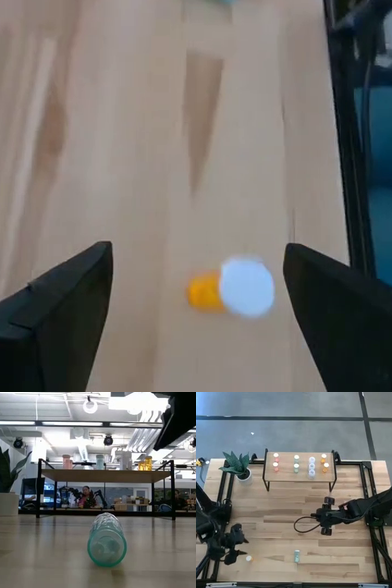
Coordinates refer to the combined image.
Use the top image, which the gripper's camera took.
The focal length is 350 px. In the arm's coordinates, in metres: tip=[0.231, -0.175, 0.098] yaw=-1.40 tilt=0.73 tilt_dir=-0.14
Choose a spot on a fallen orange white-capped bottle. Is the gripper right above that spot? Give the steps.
Fallen orange white-capped bottle: at (227, 287)
Where the gripper would land: (139, 292)
Offset right in the picture ≈ 0.031 m
Offset up in the picture ≈ -0.002 m
Picture right, in the arm's axes = (cos(yaw), sin(yaw)) = (cos(-1.40), sin(-1.40)) = (0.170, -0.985)
Picture up, in the arm's axes = (-sin(yaw), cos(yaw)) = (0.985, 0.170)
Move = offset right · picture right + offset up · picture up = 0.031 · (0.170, -0.985) + (-0.002) · (0.985, 0.170) = (0.003, -0.031) m
Target = tip + move = (0.231, -0.175) + (0.003, -0.031) = (0.234, -0.206) m
Length of the move = √(0.003² + (-0.031)²) = 0.031 m
Lined up (within 0.02 m)? 0.031 ≥ 0.02, so no
